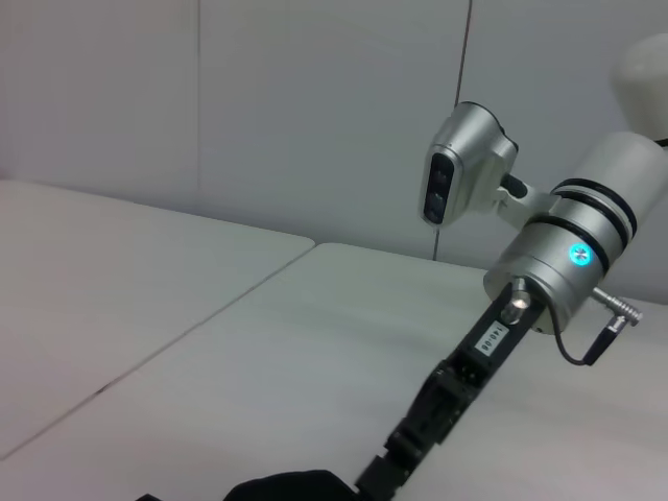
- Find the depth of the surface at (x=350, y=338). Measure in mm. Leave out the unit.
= 628
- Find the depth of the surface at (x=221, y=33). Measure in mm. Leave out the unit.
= 899
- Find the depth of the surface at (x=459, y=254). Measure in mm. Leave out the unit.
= 885
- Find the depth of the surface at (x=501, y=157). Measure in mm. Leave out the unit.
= 467
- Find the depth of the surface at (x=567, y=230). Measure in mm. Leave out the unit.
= 415
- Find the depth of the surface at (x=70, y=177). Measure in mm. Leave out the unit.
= 1051
